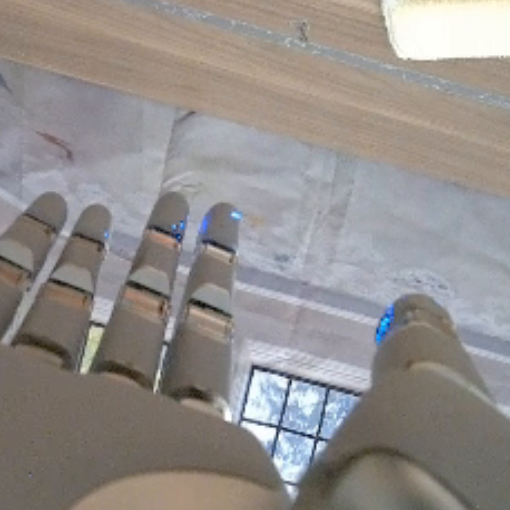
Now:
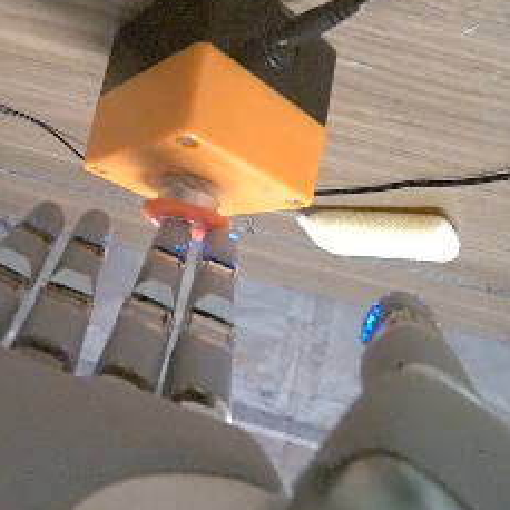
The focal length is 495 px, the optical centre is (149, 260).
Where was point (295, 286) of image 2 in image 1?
[319, 140]
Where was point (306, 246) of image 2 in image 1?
[359, 62]
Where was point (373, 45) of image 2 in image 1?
out of view
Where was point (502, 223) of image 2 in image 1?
out of view
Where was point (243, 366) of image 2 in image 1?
[259, 229]
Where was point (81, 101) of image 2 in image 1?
out of view
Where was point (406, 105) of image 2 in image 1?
out of view
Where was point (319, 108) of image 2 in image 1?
out of view
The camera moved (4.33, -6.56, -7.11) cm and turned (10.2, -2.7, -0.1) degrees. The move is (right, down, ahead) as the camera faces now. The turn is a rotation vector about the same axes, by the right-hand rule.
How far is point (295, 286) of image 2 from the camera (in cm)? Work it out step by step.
Match in image 1: (319, 140)
Lens distortion: small, but non-square pixels can throw off triangulation
Depth by eye: about 74.1 cm
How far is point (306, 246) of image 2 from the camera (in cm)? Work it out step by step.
Match in image 1: (359, 62)
Lens distortion: small, but non-square pixels can throw off triangulation
Depth by eye: about 51.6 cm
